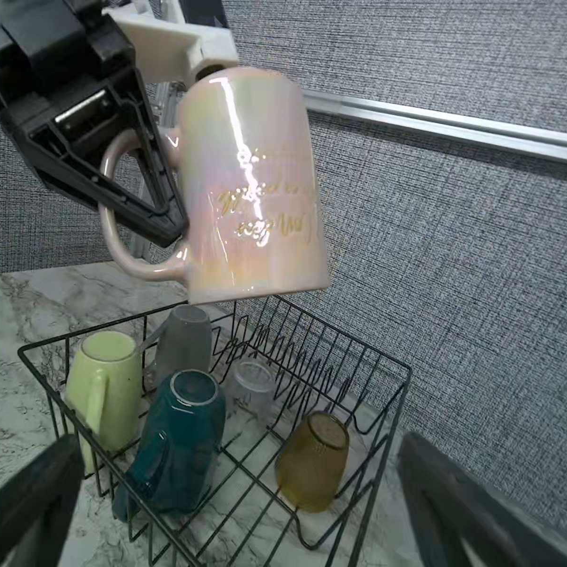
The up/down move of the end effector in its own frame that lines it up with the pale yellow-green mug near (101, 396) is 15.1 centimetres down.
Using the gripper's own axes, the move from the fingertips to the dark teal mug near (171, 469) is 6.6 centimetres to the left, 19.8 centimetres down and 12.8 centimetres forward.
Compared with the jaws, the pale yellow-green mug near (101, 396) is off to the left.
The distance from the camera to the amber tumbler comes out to 34.4 centimetres.
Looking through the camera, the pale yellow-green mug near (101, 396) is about 31.2 centimetres away.
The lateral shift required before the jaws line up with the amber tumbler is 7.8 centimetres to the right.
